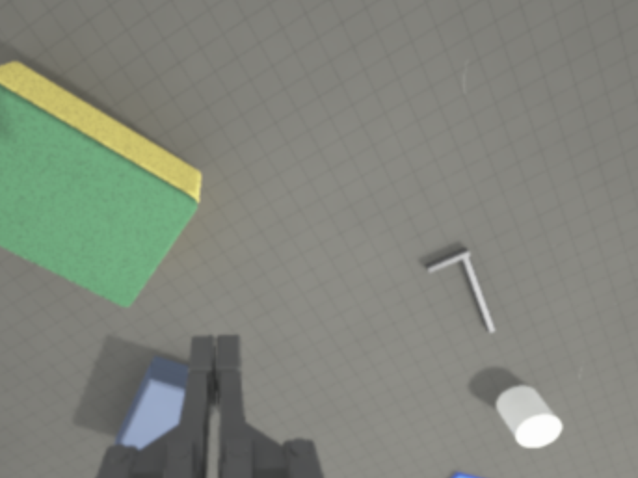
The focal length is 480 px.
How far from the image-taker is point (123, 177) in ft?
0.621

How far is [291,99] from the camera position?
8.96 inches

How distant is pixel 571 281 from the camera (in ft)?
1.021

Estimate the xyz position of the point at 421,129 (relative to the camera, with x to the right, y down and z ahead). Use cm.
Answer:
(4.9, -5.6, 24.8)

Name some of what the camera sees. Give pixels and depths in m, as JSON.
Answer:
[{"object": "block", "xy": [155, 404], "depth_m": 0.275}, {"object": "cap", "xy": [527, 417], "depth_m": 0.327}, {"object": "sponge", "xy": [60, 183], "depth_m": 0.185}, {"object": "hex key", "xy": [471, 279], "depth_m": 0.292}]

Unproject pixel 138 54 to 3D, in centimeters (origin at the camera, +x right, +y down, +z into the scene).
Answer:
(-8.3, -8.5, 20.4)

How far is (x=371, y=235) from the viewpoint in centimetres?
27.2

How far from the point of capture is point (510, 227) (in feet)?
0.937

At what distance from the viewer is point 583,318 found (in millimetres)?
327

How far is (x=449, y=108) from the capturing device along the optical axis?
0.245 meters

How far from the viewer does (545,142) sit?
264 mm
